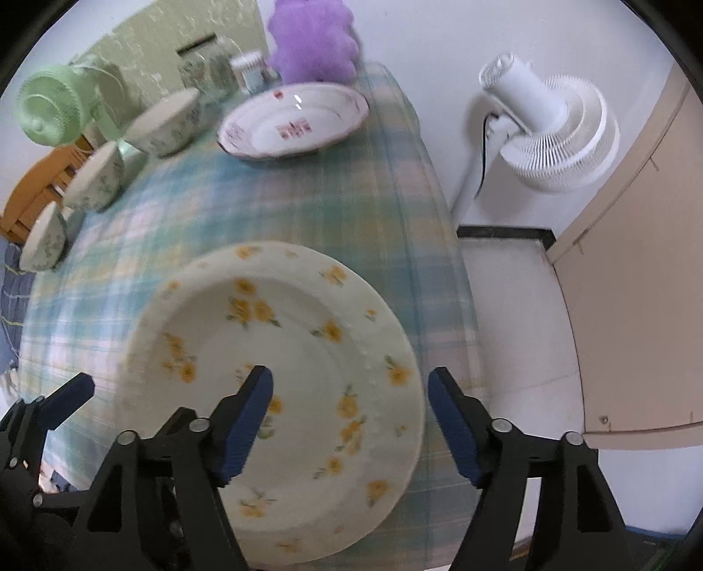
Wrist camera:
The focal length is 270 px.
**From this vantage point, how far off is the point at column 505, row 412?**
80.0 centimeters

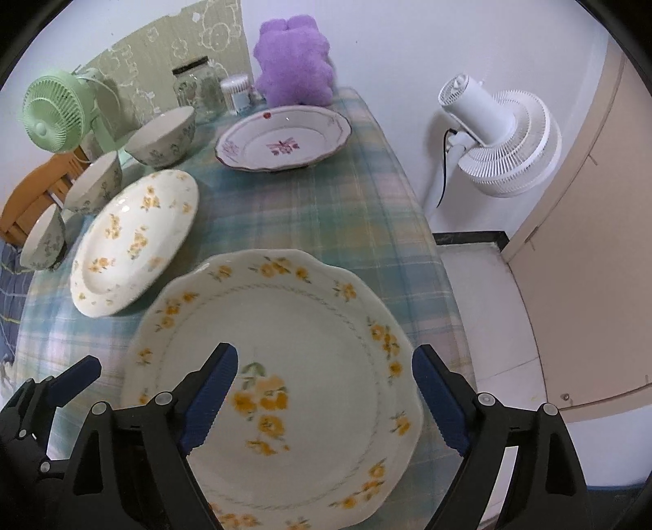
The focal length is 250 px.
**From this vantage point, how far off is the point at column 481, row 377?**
80.3 centimeters

